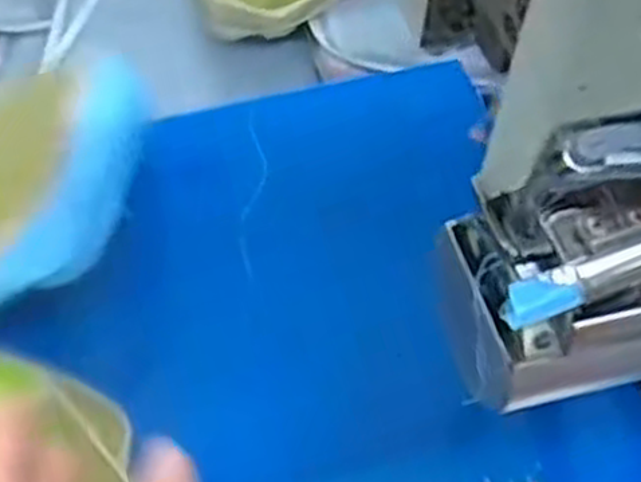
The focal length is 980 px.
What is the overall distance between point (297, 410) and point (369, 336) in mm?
65

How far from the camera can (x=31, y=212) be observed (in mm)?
528

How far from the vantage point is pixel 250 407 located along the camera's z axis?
0.566 meters

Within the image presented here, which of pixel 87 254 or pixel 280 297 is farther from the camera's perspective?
pixel 280 297

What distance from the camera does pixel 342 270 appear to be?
622 millimetres

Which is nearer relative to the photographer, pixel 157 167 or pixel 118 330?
pixel 118 330

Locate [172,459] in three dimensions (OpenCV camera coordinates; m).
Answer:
(-0.051, 0.076, 0.338)

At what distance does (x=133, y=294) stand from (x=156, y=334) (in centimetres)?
3.0

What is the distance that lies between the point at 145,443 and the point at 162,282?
0.370ft

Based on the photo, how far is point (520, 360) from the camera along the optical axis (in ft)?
1.020

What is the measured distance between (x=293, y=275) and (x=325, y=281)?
2.1cm

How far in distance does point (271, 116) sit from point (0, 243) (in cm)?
24.3

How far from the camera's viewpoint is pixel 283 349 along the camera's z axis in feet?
1.942

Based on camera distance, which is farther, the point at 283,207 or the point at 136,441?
the point at 283,207

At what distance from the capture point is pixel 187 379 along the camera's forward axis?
571 mm

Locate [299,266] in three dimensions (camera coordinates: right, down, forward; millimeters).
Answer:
(-14, 16, 624)

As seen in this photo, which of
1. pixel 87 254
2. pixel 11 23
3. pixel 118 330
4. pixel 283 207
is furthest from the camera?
pixel 11 23

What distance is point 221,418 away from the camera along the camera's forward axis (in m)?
0.558

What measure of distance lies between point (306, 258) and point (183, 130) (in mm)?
134

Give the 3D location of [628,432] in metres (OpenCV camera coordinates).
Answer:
(0.166, 0.104, 0.550)

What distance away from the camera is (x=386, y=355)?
59.0 centimetres

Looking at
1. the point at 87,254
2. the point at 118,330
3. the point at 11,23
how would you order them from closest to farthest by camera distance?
the point at 87,254
the point at 118,330
the point at 11,23

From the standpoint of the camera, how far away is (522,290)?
29.5 centimetres
